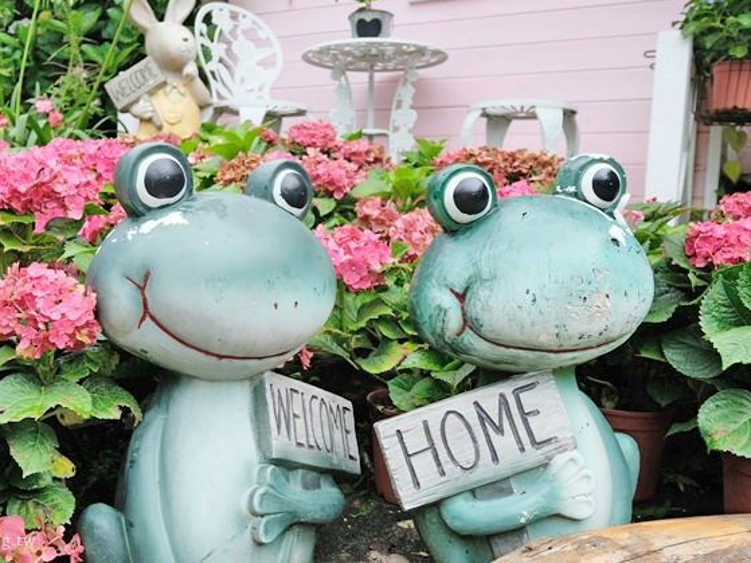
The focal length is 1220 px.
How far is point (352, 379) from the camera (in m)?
2.075
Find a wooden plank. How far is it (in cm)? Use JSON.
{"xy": [473, 438], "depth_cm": 145.2}
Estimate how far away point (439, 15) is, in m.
3.660
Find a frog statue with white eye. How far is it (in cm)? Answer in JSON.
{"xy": [525, 328], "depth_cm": 140.5}
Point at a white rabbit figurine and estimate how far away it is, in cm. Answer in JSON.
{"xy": [172, 66], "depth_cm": 313.6}
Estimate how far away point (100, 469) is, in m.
1.777
